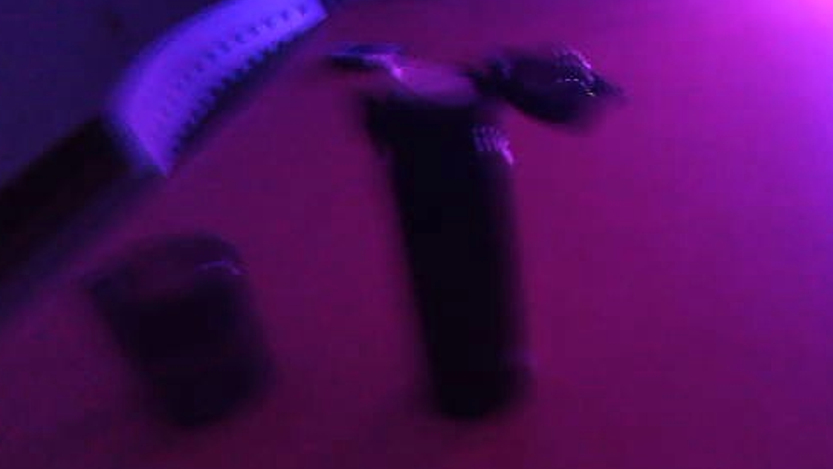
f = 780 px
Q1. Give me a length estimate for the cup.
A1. roughly 11.5 cm

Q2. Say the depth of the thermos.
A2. roughly 40.6 cm

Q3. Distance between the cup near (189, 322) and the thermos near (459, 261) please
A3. roughly 17.0 cm

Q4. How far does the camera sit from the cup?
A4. roughly 45.3 cm

